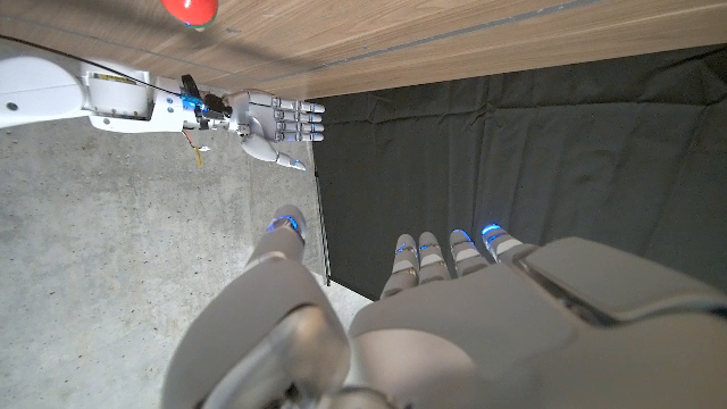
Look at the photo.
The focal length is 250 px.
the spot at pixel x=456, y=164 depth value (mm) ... 799
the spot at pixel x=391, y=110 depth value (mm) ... 883
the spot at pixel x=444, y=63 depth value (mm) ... 541
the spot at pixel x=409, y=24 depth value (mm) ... 386
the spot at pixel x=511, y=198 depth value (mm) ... 730
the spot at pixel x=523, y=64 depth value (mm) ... 537
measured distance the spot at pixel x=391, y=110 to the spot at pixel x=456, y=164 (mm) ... 285
